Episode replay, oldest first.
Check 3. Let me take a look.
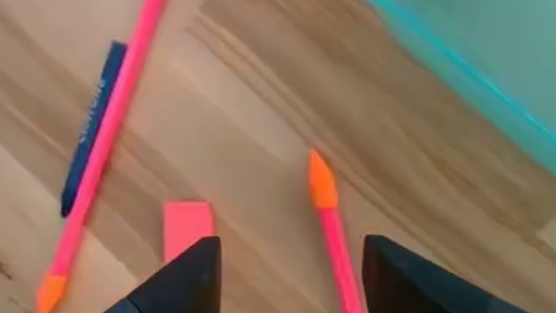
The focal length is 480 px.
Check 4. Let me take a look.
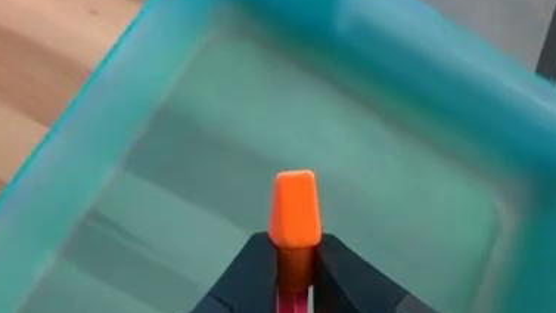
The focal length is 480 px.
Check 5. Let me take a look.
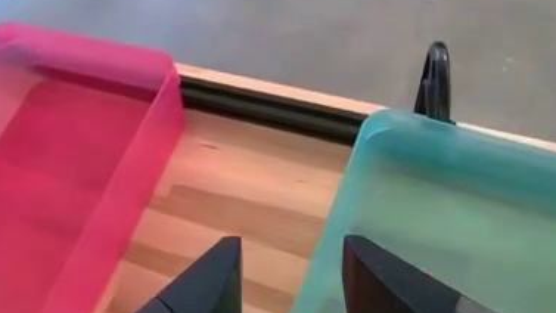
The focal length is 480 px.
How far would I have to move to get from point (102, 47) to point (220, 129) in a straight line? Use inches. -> 4.7
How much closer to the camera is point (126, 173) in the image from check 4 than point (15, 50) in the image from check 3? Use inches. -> 1.6
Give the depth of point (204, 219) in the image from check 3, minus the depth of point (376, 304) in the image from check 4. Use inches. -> 5.7
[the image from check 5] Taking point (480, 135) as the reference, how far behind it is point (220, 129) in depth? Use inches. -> 3.5
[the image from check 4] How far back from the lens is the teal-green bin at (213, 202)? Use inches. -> 8.1
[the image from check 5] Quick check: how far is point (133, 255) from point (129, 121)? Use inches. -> 5.1
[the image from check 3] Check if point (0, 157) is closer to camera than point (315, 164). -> no
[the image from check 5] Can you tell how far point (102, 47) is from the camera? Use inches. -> 15.6
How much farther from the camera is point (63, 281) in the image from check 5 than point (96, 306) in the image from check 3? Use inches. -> 2.3
